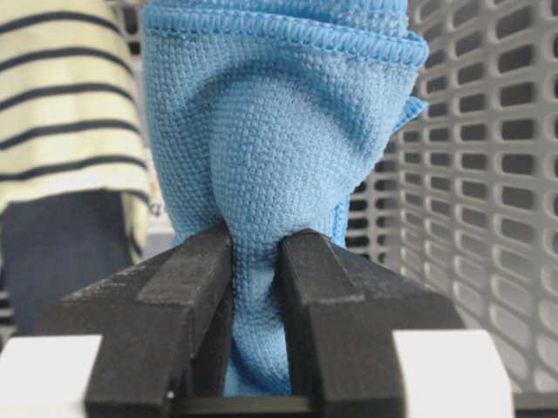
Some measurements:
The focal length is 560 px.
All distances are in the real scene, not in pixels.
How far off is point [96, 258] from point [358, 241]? ~20.4 cm
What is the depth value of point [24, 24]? ~28.5 cm
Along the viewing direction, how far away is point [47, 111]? ~28.3 cm
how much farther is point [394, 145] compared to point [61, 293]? ~7.0 cm
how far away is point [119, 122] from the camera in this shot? ~29.6 cm
